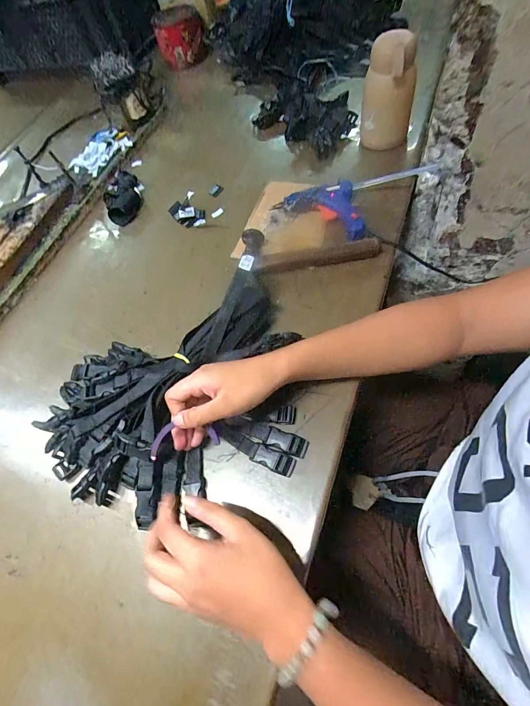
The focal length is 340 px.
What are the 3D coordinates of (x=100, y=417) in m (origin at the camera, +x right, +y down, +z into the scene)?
(-0.186, 0.072, 0.385)

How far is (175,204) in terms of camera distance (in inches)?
22.54

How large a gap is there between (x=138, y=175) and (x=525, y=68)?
1.959ft

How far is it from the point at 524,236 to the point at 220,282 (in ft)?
1.381

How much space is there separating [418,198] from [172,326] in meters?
0.438

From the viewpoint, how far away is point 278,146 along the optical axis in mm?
639

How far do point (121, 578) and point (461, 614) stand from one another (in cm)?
33.2

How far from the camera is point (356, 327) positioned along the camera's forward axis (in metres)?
0.368

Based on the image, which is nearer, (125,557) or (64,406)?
(125,557)

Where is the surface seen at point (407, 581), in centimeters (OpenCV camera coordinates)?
(17.9, 28.9, 43.1)

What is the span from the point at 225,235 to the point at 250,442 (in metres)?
0.326

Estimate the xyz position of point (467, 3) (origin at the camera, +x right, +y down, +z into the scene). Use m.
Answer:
(0.177, -0.306, 0.300)

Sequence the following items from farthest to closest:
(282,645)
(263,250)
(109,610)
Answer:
(263,250) > (109,610) > (282,645)

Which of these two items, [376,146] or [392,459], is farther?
[376,146]

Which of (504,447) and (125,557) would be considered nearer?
(504,447)

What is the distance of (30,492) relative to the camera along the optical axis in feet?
1.308

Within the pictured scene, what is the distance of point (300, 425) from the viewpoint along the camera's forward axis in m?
0.386

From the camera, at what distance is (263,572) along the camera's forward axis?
26.2cm

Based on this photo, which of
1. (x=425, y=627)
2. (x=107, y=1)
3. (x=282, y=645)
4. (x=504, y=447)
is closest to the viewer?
(x=282, y=645)

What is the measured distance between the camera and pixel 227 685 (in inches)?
11.46

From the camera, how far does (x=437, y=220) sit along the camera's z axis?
20.91 inches

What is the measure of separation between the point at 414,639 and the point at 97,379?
46.9 cm

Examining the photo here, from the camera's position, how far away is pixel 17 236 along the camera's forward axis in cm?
56.5
